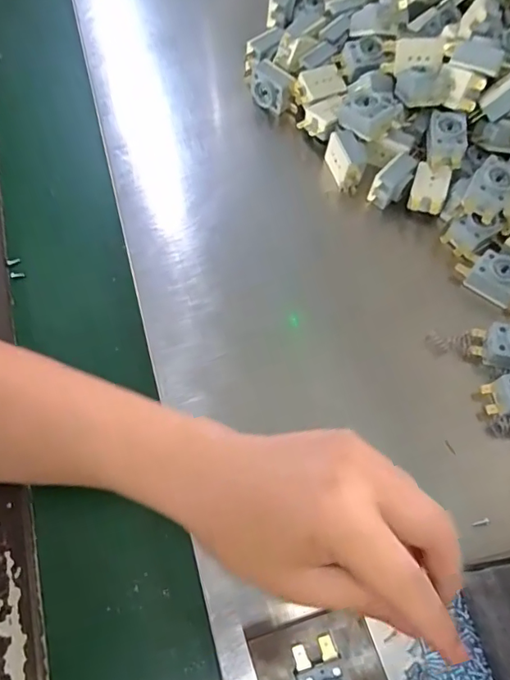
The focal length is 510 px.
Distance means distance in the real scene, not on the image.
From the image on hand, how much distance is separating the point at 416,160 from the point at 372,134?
0.133 ft

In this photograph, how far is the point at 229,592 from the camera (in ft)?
0.93

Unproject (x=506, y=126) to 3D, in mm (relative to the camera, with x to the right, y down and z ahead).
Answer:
(196, -161, 435)

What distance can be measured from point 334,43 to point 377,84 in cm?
7.6

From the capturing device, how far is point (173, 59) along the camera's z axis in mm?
527

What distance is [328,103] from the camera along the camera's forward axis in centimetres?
46.7

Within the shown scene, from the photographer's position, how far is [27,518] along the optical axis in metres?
0.32

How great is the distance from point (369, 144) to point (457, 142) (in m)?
0.07

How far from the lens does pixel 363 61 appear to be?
1.561 ft

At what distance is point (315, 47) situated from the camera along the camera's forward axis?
49.6 cm

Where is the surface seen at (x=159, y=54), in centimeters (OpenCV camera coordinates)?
(-9.6, -26.9, 52.6)

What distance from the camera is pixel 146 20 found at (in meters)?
0.53

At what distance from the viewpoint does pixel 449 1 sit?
0.52 m

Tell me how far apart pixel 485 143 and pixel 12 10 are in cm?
60.5

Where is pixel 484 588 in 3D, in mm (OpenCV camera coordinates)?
(120, 135, 260)

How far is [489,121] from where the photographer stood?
0.43 m

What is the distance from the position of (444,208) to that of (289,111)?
0.554 feet
